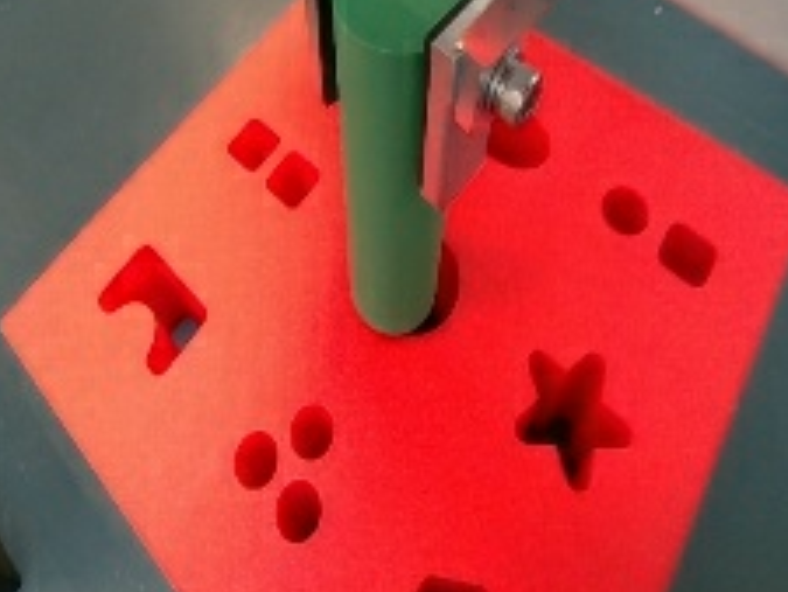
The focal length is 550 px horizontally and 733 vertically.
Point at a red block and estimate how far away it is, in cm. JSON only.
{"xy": [541, 460], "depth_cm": 17.8}
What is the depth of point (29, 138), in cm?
32.5
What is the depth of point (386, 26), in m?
0.121
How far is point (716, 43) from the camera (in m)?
0.316
